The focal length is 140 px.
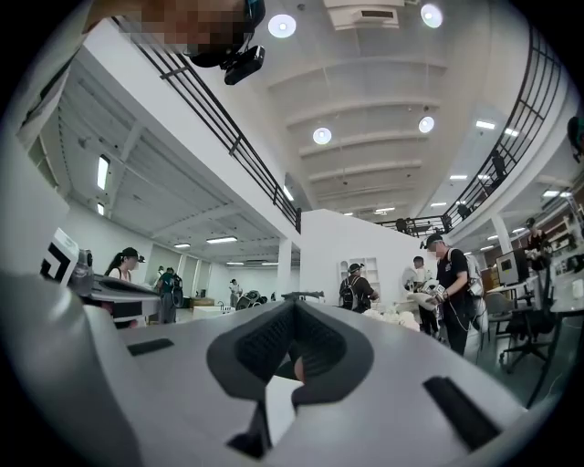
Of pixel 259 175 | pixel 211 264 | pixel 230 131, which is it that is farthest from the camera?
pixel 211 264

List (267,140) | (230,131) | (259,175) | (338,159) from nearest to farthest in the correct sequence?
(230,131)
(259,175)
(267,140)
(338,159)

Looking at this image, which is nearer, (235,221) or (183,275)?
(235,221)

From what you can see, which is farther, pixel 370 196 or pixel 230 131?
pixel 370 196

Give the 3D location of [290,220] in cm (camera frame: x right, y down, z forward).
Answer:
(-11.8, -41.6, 440.1)

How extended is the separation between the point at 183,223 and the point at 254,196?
251.7cm

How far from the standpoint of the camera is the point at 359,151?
17.202 ft

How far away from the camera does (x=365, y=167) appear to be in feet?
18.92

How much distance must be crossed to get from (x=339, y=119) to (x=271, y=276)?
758.1 centimetres

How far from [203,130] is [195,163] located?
539 mm

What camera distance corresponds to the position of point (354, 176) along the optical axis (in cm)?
630.9

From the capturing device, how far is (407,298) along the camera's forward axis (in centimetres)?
273.6

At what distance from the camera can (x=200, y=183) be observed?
2.08 meters

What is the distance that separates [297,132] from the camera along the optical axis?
4.75 meters

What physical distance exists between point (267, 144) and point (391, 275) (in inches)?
198.47

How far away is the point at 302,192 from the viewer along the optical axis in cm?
584.2

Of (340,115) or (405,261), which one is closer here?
(405,261)

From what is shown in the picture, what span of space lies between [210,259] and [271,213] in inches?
243.10

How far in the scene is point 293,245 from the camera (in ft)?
13.49

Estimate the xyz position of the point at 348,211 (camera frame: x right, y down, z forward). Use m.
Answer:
(3.484, -1.432, 8.538)

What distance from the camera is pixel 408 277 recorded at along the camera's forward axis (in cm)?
296.6

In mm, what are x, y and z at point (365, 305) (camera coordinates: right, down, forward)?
(1207, 1222, 2037)

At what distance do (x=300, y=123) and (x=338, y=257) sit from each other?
4.96 m
